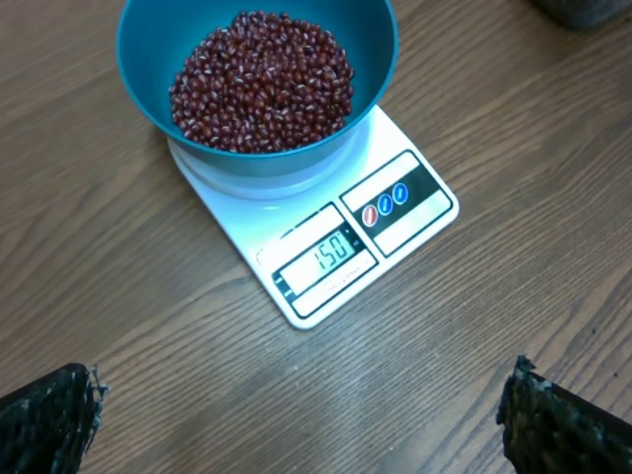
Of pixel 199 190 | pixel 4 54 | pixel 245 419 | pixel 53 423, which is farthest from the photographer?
pixel 4 54

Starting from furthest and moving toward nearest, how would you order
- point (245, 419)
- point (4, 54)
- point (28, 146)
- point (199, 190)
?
point (4, 54) > point (28, 146) > point (199, 190) > point (245, 419)

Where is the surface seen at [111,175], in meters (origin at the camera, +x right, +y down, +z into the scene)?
(-0.161, -0.048, 0.330)

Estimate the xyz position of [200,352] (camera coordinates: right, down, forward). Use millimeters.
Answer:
(-79, 79, 291)

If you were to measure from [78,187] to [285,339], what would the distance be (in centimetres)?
19.9

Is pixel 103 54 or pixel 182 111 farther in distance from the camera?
pixel 103 54

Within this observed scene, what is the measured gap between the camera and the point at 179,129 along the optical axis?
0.290m

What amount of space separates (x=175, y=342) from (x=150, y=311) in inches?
1.15

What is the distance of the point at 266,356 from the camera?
0.958 ft

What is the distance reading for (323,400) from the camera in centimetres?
28.5

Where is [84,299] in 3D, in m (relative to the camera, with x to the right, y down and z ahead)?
(-0.165, 0.045, 0.298)

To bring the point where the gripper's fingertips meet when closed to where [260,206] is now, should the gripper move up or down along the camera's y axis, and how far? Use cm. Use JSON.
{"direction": "up", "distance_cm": 5.6}

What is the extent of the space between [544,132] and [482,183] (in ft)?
0.248

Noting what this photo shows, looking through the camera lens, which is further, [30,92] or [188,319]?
[30,92]

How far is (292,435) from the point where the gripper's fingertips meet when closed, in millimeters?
206

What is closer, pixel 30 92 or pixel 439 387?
pixel 439 387

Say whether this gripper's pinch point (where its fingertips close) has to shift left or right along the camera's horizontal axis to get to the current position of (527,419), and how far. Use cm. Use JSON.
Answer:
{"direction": "right", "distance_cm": 4.7}

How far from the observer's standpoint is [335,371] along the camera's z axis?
0.291 metres

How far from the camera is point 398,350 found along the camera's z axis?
29.8cm

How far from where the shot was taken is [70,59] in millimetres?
364

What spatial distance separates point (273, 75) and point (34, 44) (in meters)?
0.237

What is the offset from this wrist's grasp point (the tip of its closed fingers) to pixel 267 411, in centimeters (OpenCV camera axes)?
(-2.8, 8.1, 18.6)

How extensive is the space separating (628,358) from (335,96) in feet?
0.909

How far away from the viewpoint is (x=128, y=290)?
0.302 metres

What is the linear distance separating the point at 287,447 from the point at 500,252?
20.7 centimetres

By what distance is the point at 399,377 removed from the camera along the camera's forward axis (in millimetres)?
292

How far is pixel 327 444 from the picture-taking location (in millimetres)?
277
